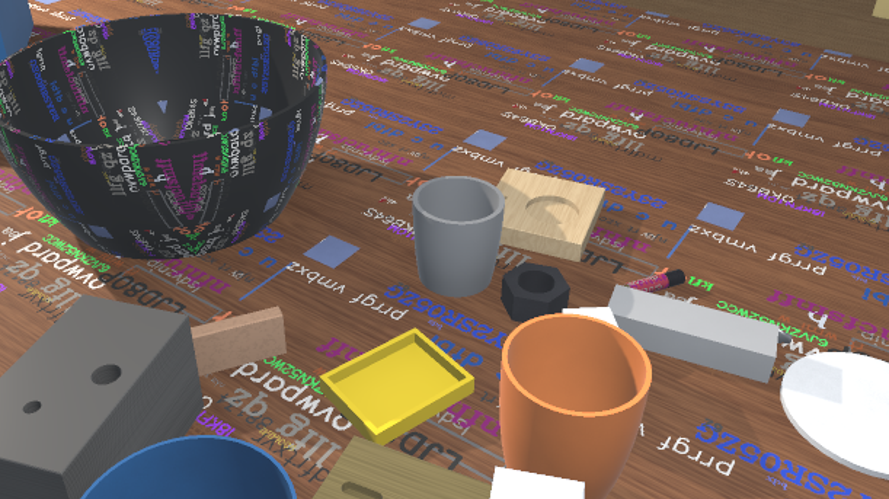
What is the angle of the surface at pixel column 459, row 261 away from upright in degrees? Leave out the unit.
4
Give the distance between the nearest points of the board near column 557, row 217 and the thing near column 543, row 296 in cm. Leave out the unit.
4
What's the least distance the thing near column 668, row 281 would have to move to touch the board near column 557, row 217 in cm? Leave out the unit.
4
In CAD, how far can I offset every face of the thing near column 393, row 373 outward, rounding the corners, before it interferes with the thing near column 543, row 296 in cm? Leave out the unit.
6
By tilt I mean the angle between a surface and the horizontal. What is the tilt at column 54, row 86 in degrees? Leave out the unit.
77
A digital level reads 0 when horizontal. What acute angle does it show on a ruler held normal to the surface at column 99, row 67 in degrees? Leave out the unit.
13
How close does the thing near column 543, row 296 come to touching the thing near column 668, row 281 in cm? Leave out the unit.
4
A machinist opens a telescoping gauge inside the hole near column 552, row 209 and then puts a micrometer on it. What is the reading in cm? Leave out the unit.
4
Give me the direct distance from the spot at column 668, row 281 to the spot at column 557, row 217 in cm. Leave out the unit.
10
